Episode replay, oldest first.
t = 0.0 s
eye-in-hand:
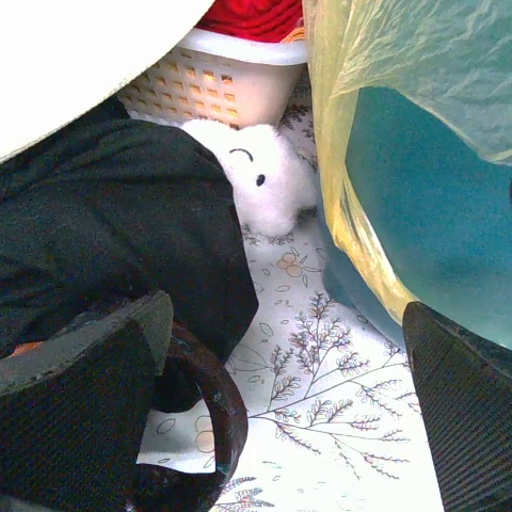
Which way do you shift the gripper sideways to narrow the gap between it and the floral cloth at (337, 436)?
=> right
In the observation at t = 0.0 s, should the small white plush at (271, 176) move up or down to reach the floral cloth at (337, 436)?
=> down
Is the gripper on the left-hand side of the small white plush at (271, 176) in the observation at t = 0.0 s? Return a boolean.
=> False
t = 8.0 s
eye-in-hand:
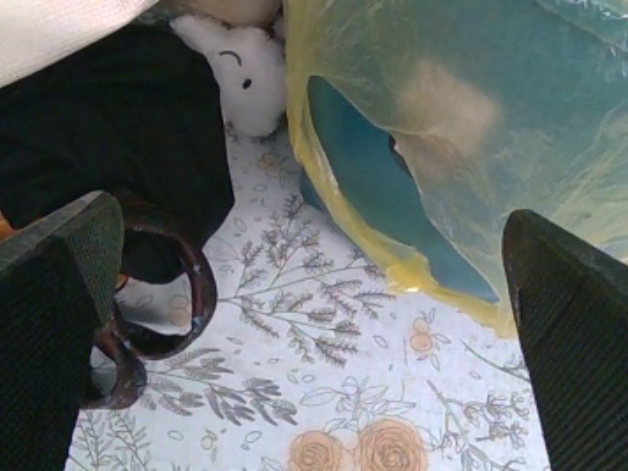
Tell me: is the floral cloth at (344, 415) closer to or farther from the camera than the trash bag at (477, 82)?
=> farther
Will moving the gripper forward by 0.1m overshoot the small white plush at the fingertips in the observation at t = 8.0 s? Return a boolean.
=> False
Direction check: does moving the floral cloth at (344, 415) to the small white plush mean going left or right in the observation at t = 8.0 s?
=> left
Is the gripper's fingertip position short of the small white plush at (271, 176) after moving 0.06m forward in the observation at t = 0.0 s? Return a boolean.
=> True
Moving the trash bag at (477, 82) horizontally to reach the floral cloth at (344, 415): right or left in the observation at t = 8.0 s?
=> left
